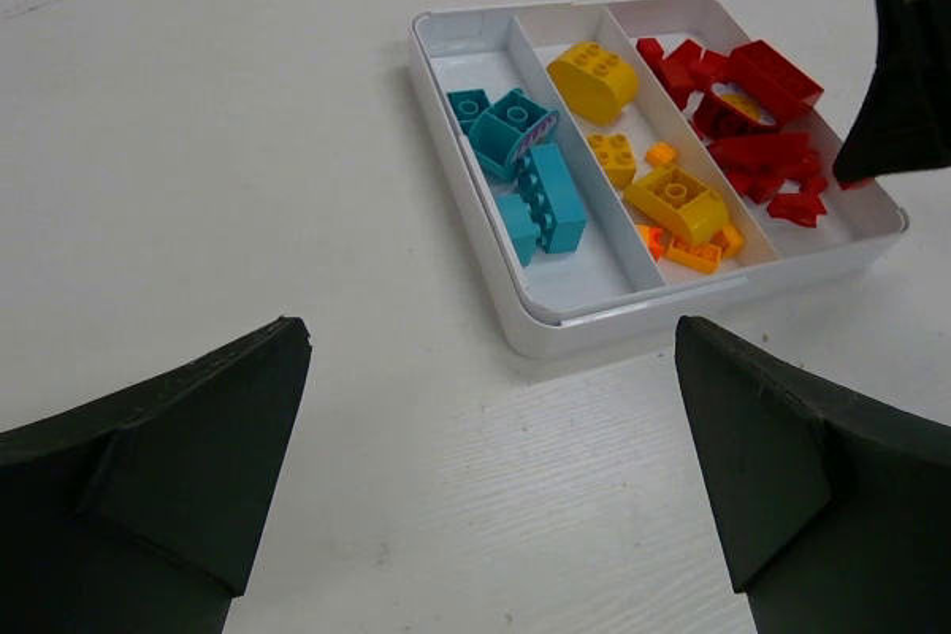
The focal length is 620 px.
> For an observer opposite the camera and looking at it, does the teal lego at x=547, y=189 appear to the left of the glossy red lego at x=758, y=67?
No
> Should I tell a person facing the camera to turn to their right from the glossy red lego at x=758, y=67 to find the teal lego at x=547, y=189?
Yes
